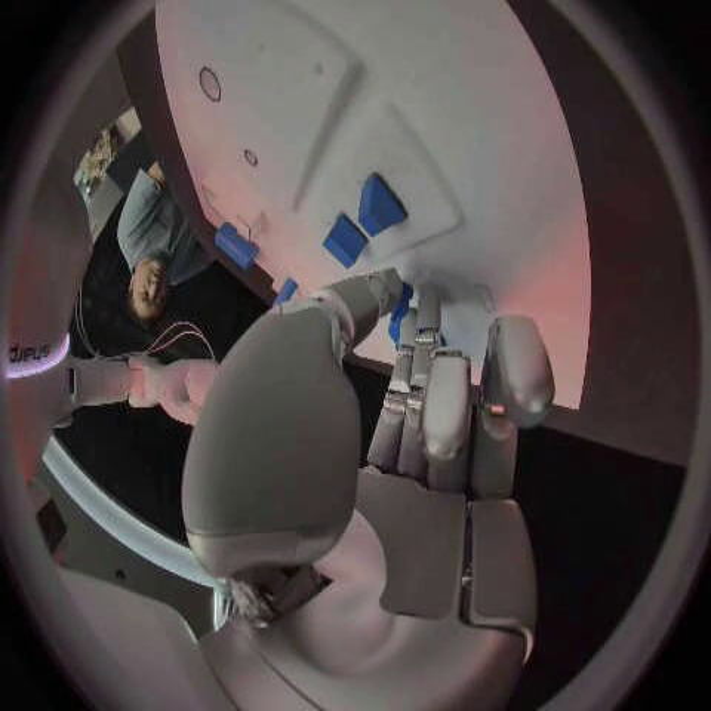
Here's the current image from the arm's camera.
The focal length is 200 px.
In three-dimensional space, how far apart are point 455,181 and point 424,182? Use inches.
0.6
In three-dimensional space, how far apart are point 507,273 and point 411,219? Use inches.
2.2
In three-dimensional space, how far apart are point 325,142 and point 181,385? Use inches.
18.2
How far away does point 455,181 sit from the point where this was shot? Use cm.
6.8
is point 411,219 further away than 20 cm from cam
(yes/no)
no
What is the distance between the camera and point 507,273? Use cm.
8.5
